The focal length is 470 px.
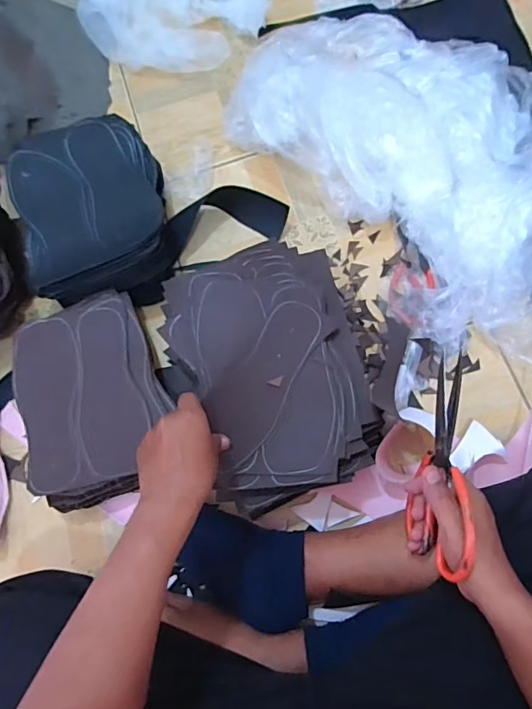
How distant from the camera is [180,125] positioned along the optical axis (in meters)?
0.835

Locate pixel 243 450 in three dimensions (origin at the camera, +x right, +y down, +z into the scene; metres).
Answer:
(-0.026, 0.113, 0.542)

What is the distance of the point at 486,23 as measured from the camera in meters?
0.833

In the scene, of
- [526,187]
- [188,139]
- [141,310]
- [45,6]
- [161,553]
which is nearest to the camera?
[161,553]

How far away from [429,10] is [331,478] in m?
0.857

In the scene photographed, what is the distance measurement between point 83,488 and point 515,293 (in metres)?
0.613

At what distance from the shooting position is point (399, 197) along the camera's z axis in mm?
701

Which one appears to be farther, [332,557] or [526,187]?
[526,187]

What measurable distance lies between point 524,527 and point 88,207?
689 millimetres

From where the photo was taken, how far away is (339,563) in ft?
1.680

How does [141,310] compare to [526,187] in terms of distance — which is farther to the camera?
[141,310]

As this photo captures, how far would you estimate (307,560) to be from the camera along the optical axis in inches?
20.73

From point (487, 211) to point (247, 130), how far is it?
0.375m

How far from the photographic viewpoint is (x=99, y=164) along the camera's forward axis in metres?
0.725

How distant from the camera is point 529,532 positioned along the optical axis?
1.470ft

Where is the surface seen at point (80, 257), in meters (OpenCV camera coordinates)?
(-0.254, -0.130, 0.677)

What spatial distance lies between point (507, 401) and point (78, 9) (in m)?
1.020

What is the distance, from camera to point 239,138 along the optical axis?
76.9 cm

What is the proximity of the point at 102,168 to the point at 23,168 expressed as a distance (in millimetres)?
112

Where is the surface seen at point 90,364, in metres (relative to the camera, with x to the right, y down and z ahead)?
(-0.234, 0.016, 0.645)

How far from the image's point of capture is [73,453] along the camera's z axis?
1.977 feet

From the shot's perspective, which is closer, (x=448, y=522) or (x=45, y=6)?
(x=448, y=522)

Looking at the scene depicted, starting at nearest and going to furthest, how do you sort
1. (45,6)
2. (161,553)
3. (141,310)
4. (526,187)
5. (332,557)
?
1. (161,553)
2. (332,557)
3. (526,187)
4. (141,310)
5. (45,6)
